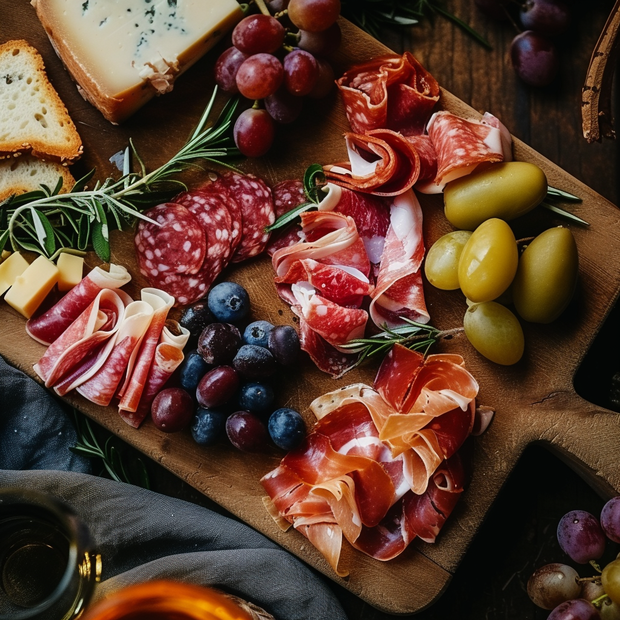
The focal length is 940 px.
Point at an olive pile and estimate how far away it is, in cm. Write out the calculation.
Position in the image: (501, 258)
Edge pixels: (490, 165), (514, 362)
Size in the image = sqrt((514 - 490)^2 + (362 - 165)^2) = 198 px
Physical size: about 6.4 cm
Depth = focal length * physical size / size in the image = 940 * 6.4 / 198 = 30.4 cm
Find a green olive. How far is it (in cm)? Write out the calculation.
Position in the image: (494, 194)
Edge pixels: (445, 208), (546, 177)
Size in the image = sqrt((546 - 445)^2 + (208 - 177)^2) = 106 px
Physical size: about 3.4 cm
Depth = focal length * physical size / size in the image = 940 * 3.4 / 106 = 30.2 cm
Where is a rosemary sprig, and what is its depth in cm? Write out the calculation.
Position in the image: (399, 337)
Edge pixels: (340, 349), (462, 327)
Size in the image = sqrt((462 - 340)^2 + (349 - 327)^2) = 124 px
Physical size: about 4.2 cm
Depth = focal length * physical size / size in the image = 940 * 4.2 / 124 = 31.8 cm
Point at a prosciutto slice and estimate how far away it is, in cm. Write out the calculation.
Position in the image: (401, 267)
Edge pixels: (394, 326), (409, 191)
Size in the image = sqrt((409 - 394)^2 + (326 - 191)^2) = 136 px
Physical size: about 4.6 cm
Depth = focal length * physical size / size in the image = 940 * 4.6 / 136 = 31.8 cm
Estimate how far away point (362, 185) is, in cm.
32.2
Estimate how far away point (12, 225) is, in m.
0.31
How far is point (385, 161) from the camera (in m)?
0.32
